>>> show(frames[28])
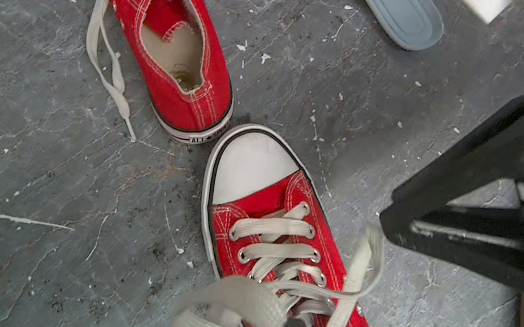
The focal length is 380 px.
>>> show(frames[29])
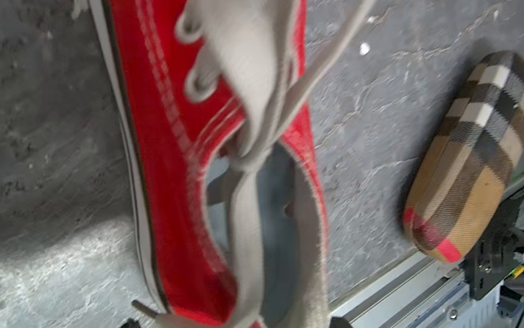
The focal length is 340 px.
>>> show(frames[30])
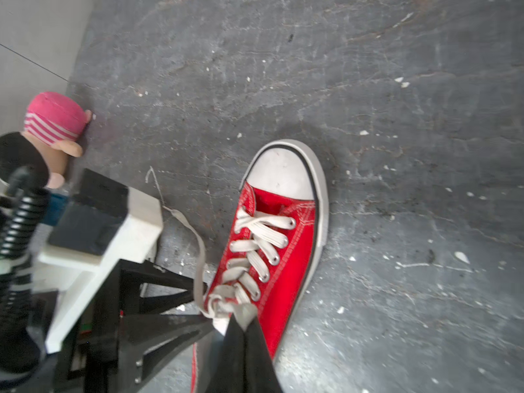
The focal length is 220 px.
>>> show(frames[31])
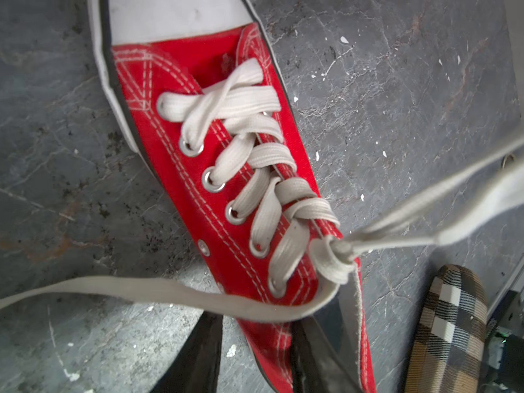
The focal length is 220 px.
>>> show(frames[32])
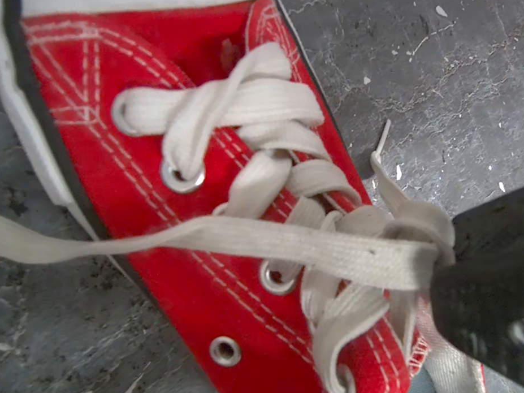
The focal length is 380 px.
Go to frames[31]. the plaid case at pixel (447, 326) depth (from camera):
223 mm
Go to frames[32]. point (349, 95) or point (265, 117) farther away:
point (349, 95)
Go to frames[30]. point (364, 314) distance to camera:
202 mm
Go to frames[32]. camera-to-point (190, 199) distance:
97 mm
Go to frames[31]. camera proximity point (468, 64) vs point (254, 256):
point (254, 256)
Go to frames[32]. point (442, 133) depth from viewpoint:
197 mm
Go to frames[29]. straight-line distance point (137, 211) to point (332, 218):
126 mm
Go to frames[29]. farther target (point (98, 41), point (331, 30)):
point (331, 30)
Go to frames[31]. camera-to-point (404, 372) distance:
237 mm
